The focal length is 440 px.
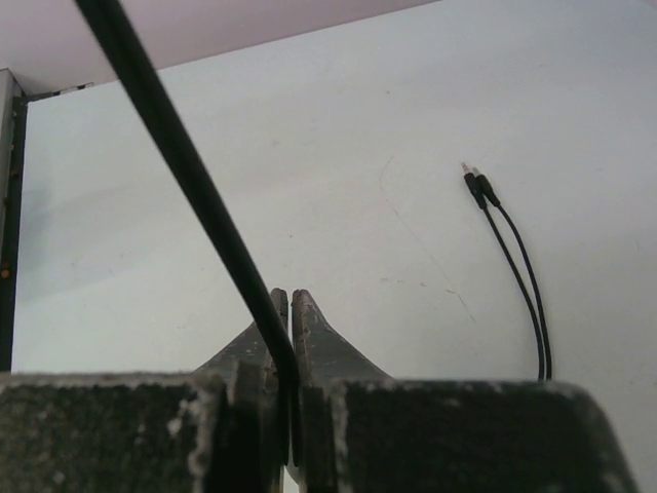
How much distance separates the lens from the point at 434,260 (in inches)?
13.10

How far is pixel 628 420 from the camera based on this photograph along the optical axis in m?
0.268

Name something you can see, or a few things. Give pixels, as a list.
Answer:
- thin black cable [186,169]

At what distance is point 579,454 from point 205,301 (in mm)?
302

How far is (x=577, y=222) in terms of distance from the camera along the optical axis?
0.352m

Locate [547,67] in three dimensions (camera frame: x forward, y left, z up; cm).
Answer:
(46.9, -22.3, 18.4)

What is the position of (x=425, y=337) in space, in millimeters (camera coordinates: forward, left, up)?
(297, -63, -60)

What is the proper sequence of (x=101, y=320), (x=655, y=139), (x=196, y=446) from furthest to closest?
(x=655, y=139) → (x=101, y=320) → (x=196, y=446)

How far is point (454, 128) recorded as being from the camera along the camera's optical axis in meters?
0.416

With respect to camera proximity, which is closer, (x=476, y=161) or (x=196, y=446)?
(x=196, y=446)

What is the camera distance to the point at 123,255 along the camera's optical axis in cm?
33.7

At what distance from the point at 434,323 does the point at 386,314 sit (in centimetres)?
3.2

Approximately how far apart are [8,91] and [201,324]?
1.329 feet

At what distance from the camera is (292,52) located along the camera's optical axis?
0.499m

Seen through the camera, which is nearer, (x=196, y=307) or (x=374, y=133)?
(x=196, y=307)

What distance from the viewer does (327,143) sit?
40.8cm

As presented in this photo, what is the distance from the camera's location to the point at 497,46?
1.619 ft

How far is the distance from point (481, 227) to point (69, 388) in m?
0.347
